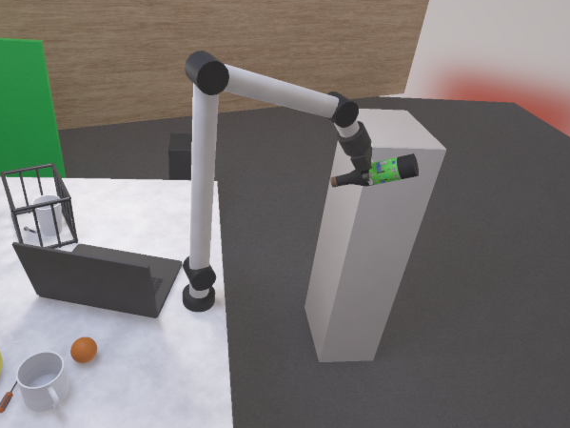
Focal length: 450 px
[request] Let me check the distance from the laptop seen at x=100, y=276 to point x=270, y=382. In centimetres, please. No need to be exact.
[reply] 124
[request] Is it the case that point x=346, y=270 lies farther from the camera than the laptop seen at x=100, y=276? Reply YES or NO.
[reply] YES
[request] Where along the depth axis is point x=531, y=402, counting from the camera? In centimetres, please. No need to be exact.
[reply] 214
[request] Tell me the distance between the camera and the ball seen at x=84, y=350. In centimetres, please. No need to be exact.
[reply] 94
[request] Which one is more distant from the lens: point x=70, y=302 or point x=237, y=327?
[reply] point x=237, y=327
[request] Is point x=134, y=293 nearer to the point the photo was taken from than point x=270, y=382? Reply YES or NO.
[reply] YES
